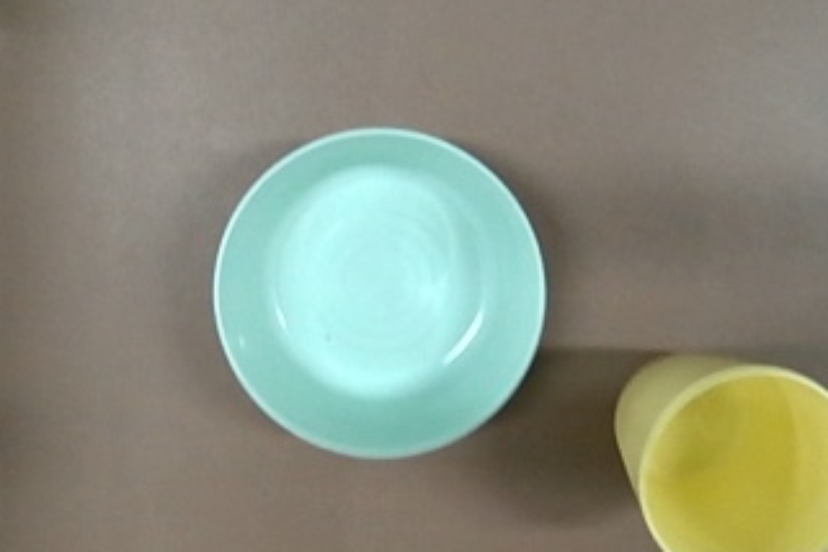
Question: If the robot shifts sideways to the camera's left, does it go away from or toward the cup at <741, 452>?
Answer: away from

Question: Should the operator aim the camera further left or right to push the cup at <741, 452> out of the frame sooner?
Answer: left

